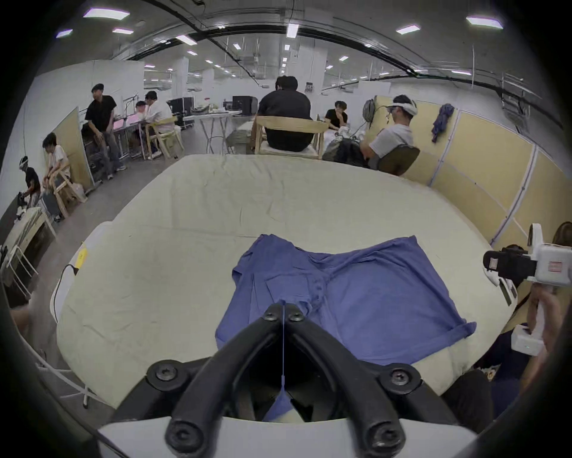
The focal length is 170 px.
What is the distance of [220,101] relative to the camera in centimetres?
583.6

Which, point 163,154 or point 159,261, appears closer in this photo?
point 159,261

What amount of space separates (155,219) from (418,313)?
760mm

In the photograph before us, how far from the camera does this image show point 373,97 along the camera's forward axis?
231.3 centimetres

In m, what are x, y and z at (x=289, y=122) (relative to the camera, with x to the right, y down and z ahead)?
(0.020, -0.698, 0.963)

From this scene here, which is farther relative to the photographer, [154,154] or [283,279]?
[154,154]

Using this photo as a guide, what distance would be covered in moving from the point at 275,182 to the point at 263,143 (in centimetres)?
83.2

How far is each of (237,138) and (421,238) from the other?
1895mm

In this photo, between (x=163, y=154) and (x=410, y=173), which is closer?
(x=410, y=173)

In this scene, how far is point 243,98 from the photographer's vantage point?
19.814ft

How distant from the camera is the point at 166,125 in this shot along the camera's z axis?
1.998 meters

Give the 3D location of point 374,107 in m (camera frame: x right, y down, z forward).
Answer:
(1.630, -2.262, 2.315)

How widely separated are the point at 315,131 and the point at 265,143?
0.464 m

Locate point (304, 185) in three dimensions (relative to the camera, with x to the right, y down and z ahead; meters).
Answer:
(0.073, -0.181, 0.673)

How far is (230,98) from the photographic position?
19.236ft

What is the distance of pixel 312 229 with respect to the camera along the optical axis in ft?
1.545

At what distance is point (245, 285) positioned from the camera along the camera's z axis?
0.320 m

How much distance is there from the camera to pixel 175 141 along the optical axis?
2.763 metres

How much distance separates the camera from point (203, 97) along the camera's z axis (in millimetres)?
5447

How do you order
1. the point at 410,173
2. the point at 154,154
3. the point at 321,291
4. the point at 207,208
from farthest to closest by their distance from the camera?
the point at 154,154
the point at 410,173
the point at 207,208
the point at 321,291

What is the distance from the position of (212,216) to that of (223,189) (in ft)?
0.525

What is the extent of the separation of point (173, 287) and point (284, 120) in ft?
3.585

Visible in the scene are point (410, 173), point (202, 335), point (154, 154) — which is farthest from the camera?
point (154, 154)
